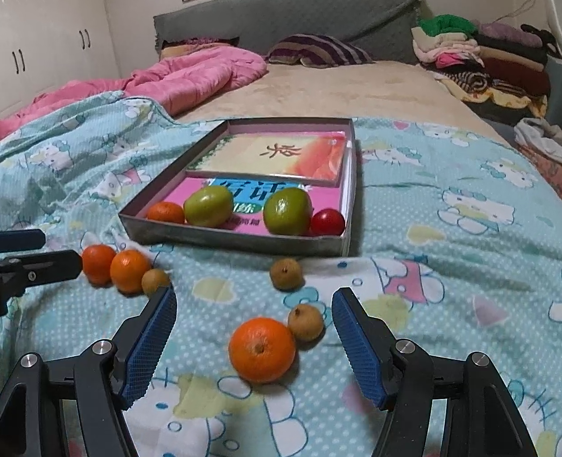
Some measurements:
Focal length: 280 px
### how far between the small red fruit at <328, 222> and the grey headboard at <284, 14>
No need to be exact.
about 2047 mm

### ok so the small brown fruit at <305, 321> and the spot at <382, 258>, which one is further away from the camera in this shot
the spot at <382, 258>

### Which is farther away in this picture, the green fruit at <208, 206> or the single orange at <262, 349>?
the green fruit

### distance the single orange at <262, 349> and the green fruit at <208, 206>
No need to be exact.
about 147 mm

